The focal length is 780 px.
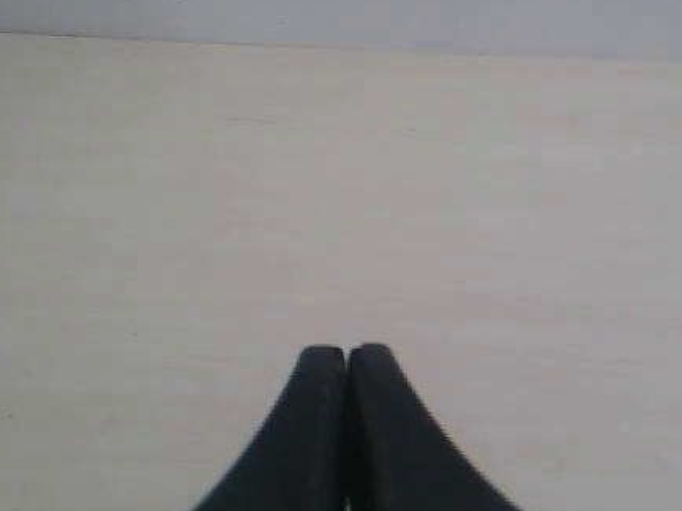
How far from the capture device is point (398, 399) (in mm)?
98

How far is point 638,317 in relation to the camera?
422 millimetres

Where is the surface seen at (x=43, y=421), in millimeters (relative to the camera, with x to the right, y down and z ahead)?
(-128, 71, 343)

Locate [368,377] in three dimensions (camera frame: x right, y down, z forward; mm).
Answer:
(4, 16, 103)

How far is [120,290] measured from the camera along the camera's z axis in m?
0.411

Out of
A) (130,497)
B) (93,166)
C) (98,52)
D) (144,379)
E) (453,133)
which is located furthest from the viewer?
(98,52)

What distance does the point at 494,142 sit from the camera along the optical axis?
0.566 metres

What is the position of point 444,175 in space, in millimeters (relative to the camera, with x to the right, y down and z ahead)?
(70, -54, 523)

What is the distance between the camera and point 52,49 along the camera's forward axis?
25.39 inches

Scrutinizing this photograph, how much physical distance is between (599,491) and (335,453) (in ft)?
0.910

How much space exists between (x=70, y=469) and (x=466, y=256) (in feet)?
0.785

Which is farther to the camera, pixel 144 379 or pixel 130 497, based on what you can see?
pixel 144 379

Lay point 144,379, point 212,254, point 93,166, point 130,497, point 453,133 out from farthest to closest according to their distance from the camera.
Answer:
1. point 453,133
2. point 93,166
3. point 212,254
4. point 144,379
5. point 130,497

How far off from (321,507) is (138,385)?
0.986ft

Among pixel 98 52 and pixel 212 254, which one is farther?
pixel 98 52

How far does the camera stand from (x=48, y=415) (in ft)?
1.132

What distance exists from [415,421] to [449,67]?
24.12 inches

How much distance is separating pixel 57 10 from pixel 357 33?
258 mm

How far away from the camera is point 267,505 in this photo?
76 mm

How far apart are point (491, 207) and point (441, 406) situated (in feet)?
0.570

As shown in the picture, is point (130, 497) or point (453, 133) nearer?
point (130, 497)

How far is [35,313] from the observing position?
0.394m

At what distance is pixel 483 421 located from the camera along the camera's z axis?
0.359 meters
